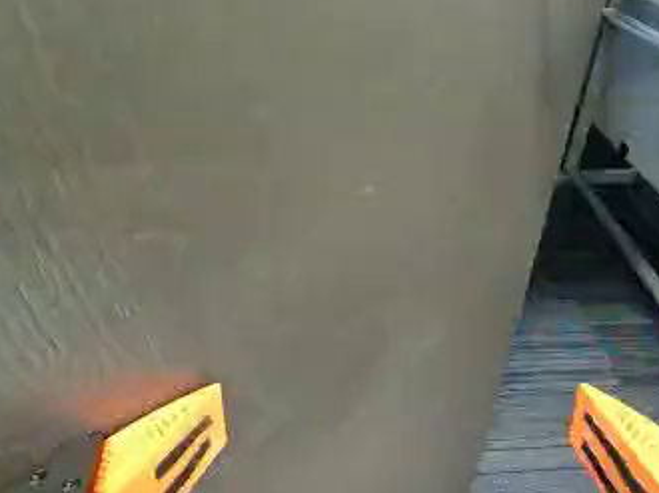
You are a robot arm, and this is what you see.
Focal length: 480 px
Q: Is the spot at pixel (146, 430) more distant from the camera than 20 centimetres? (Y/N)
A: N.
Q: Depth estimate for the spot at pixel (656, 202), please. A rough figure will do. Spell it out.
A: One hundred sixty-six centimetres.
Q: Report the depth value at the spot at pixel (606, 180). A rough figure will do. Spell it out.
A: One hundred eighty-two centimetres.
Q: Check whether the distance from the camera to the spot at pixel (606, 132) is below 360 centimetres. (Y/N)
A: Y.
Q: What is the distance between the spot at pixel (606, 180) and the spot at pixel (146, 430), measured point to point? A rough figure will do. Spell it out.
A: Two hundred six centimetres.
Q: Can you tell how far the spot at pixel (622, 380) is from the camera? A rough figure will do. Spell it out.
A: One hundred thirteen centimetres.
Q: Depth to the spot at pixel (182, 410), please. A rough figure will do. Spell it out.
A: Seventeen centimetres.
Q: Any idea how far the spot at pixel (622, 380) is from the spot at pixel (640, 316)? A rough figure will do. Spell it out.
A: Twenty-eight centimetres.
